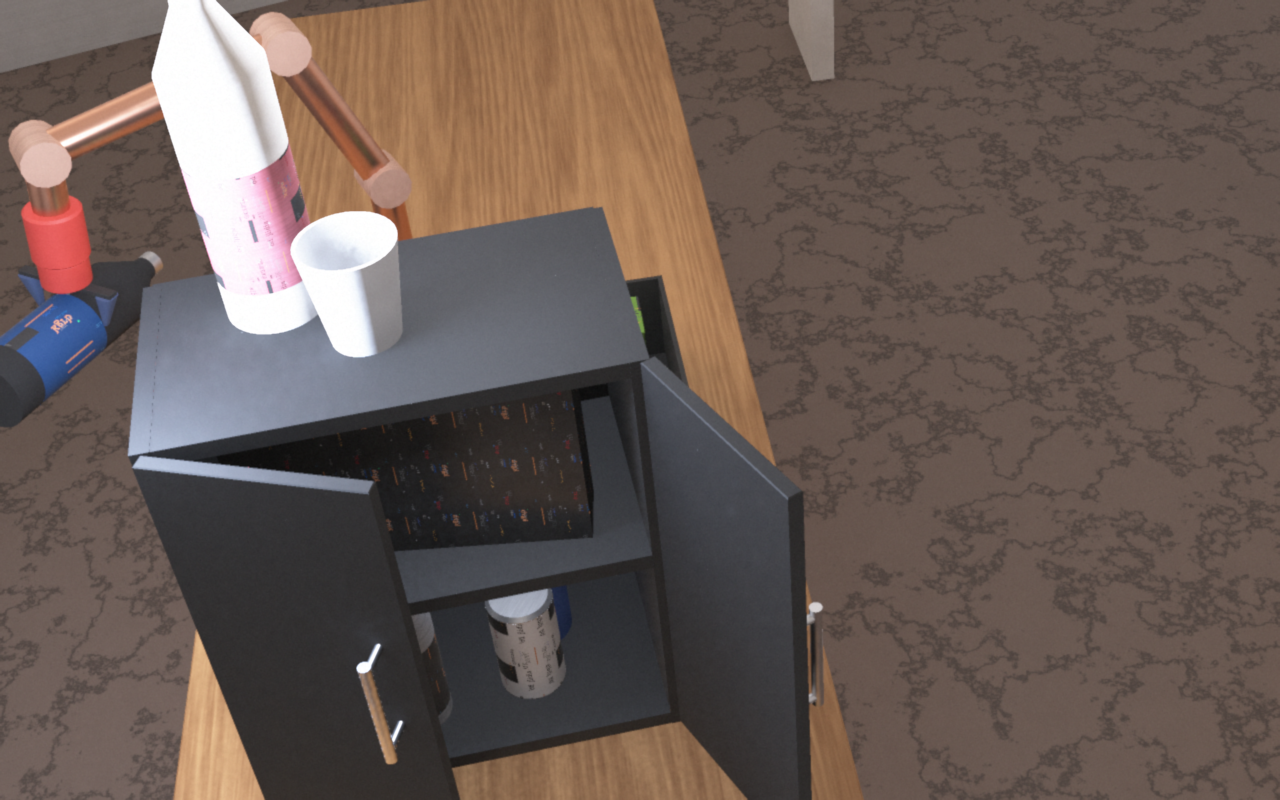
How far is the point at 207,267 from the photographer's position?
11.340ft

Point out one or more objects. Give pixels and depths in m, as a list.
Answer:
- cup (357, 293): 1.277 m
- bottle (67, 336): 1.876 m

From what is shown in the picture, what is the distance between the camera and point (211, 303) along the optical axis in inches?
55.36

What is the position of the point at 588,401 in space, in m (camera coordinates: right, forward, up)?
(-0.052, 1.608, -0.002)

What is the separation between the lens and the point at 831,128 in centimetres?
366.6

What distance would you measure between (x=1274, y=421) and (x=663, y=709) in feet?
5.432

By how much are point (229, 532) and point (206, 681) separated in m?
0.475

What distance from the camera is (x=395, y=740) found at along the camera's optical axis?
1.375 metres

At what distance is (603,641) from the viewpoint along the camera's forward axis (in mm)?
1661

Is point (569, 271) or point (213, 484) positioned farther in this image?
point (569, 271)

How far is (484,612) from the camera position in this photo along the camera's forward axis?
1706 millimetres

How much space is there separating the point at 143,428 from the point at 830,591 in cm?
151.7

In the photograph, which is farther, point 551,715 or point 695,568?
point 551,715

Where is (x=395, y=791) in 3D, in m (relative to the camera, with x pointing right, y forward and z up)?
(-0.224, 1.466, -0.358)

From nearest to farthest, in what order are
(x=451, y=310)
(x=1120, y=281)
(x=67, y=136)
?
(x=451, y=310)
(x=67, y=136)
(x=1120, y=281)

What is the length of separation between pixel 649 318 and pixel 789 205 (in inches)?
59.55

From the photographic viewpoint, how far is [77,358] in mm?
1888

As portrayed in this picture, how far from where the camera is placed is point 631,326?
52.29 inches
